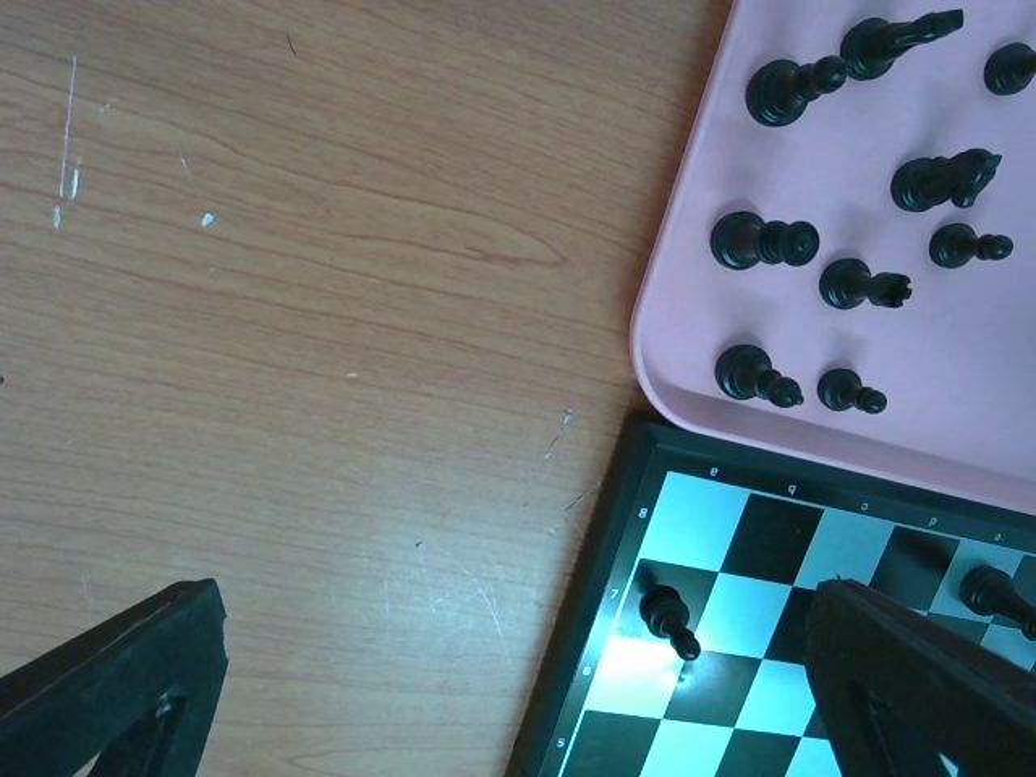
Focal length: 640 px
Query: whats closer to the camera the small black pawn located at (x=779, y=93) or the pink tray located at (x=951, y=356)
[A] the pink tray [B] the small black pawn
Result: [B] the small black pawn
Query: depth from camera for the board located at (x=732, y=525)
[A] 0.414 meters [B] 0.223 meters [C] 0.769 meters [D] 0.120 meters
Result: [B] 0.223 meters
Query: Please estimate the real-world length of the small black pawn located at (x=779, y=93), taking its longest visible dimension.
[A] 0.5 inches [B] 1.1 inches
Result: [B] 1.1 inches
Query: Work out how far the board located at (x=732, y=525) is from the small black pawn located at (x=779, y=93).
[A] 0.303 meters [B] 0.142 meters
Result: [B] 0.142 meters
